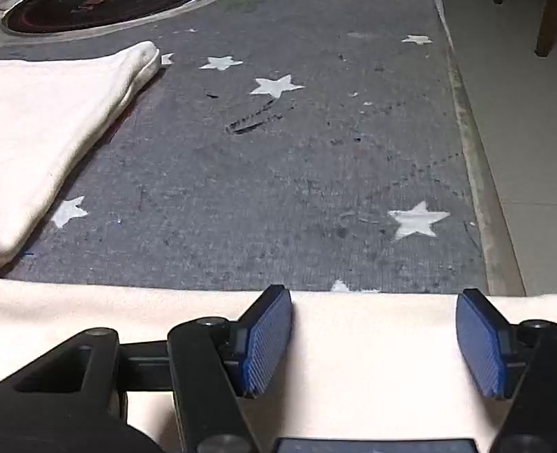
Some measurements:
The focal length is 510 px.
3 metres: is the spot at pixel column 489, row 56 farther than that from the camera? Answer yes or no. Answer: no
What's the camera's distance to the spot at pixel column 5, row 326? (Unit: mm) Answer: It's about 152 millimetres away.
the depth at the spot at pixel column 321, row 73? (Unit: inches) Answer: It's about 12.4 inches away.
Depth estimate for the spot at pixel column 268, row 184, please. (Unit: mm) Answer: Somewhere near 232 millimetres.
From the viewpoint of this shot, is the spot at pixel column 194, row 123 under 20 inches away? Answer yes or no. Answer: yes
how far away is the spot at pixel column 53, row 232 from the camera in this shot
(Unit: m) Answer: 0.213 metres, roughly.
